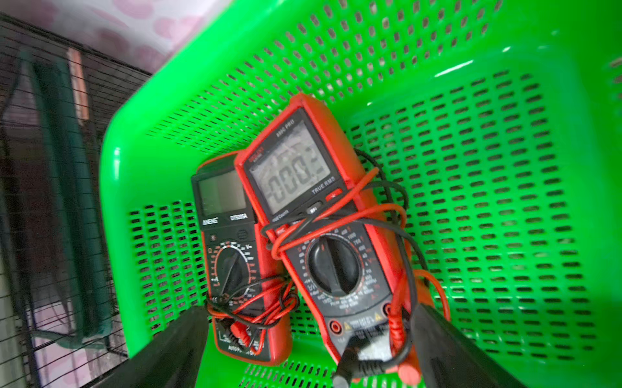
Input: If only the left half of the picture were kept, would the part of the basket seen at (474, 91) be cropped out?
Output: yes
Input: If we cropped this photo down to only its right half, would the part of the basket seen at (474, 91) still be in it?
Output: yes
